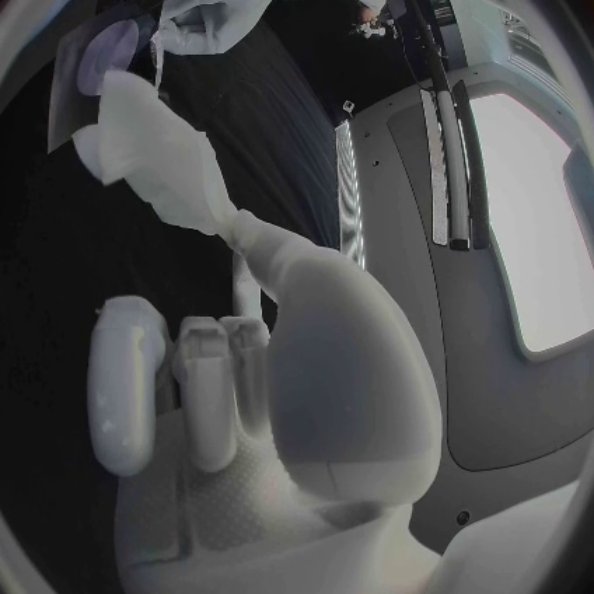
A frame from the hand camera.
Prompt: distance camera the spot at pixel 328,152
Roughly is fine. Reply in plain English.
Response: The z-distance from the camera to the spot at pixel 328,152 is 191 centimeters.

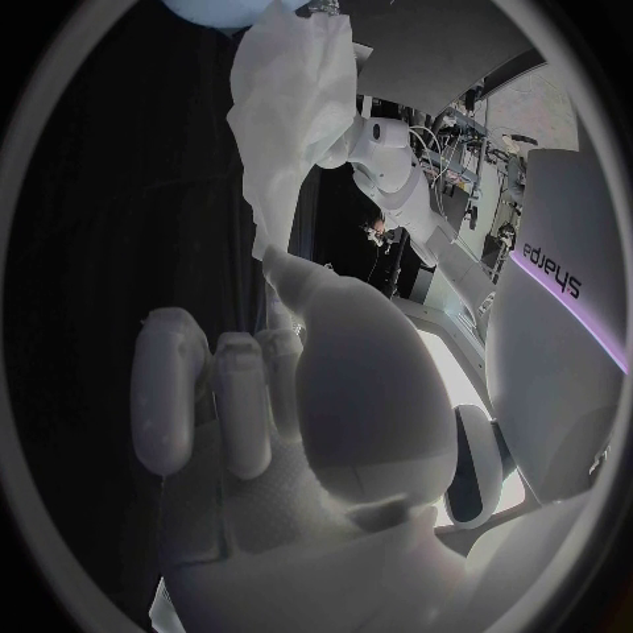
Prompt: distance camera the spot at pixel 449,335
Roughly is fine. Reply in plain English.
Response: The z-distance from the camera to the spot at pixel 449,335 is 250 centimeters.

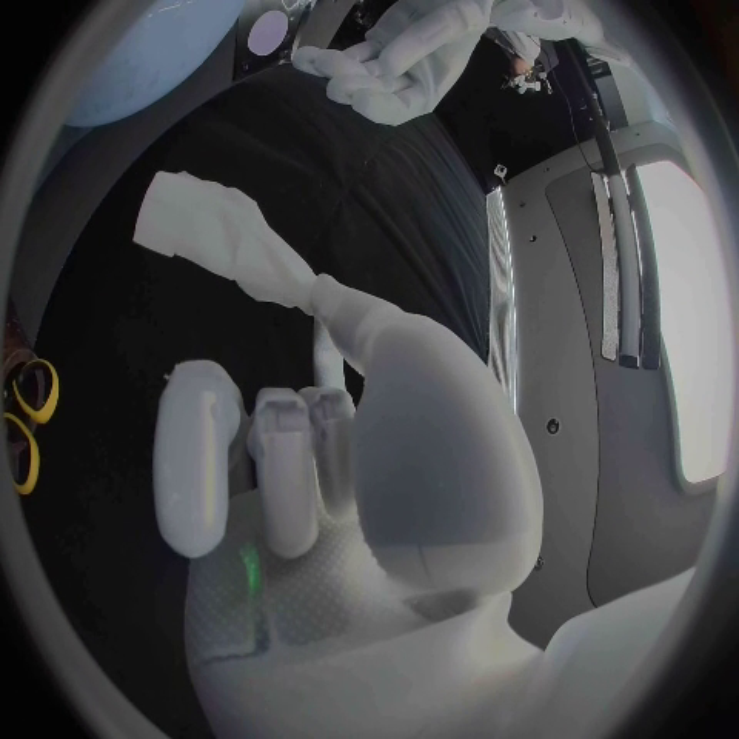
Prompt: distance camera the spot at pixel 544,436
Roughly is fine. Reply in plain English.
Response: The z-distance from the camera to the spot at pixel 544,436 is 95 centimeters.

